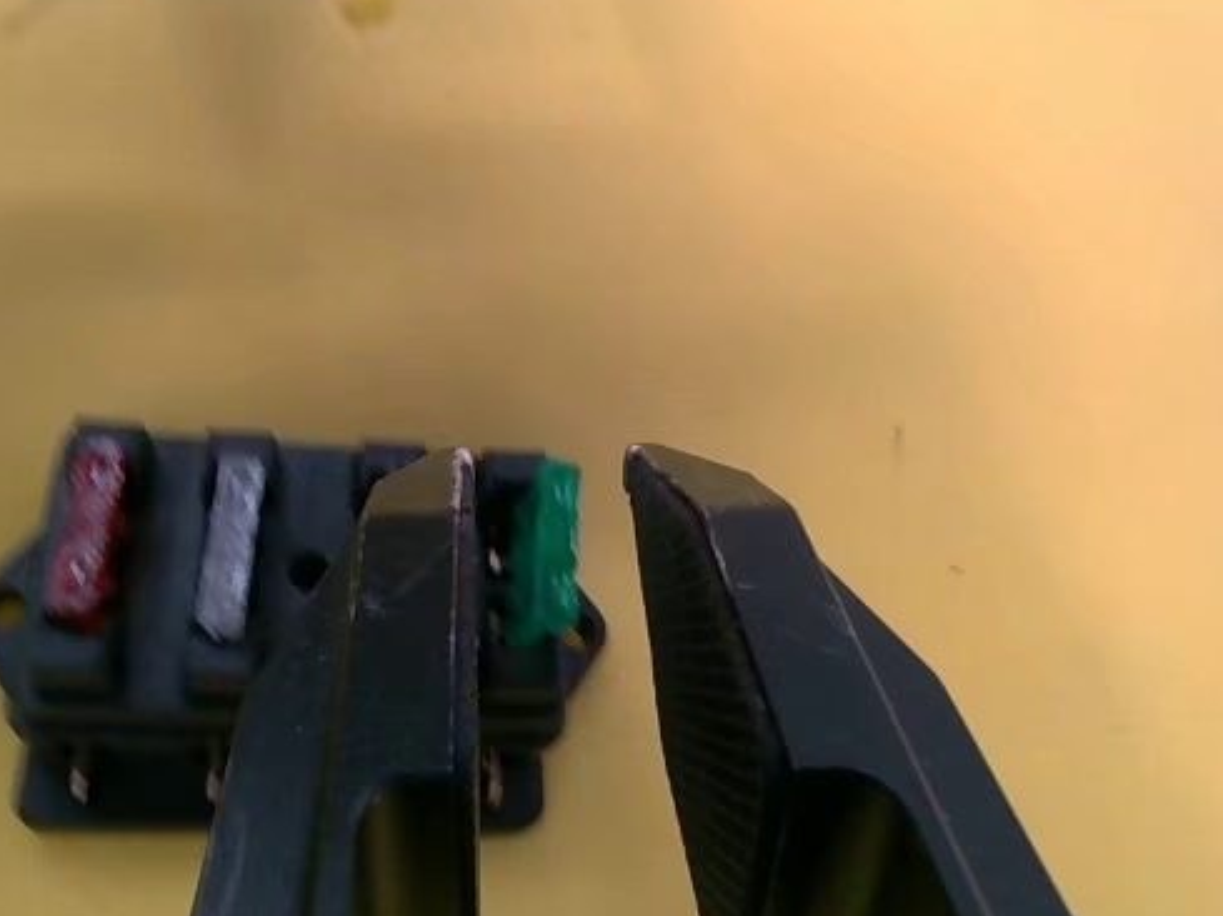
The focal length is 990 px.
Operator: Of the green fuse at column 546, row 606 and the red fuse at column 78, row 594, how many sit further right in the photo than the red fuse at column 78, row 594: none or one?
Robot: one
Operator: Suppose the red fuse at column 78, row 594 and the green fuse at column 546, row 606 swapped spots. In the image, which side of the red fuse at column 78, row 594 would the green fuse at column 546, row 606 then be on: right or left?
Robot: left
